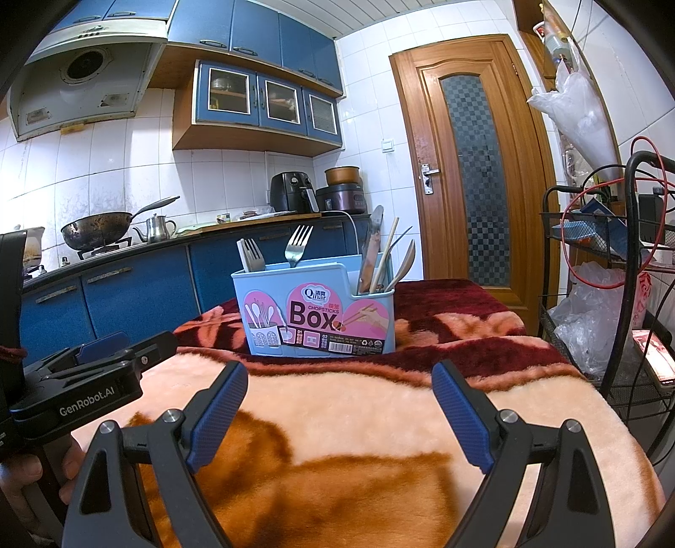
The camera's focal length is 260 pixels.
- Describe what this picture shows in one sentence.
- A kitchen seen from between two gripper fingers, with a box of cutlery standing on a fuzzy patterned blanket in front of cabinets and a wooden door.
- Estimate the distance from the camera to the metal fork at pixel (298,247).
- 334 millimetres.
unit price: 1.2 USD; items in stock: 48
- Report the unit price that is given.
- The unit price is 1.2 USD.
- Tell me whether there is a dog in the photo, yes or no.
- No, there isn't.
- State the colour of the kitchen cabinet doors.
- The kitchen cabinet doors are blue.
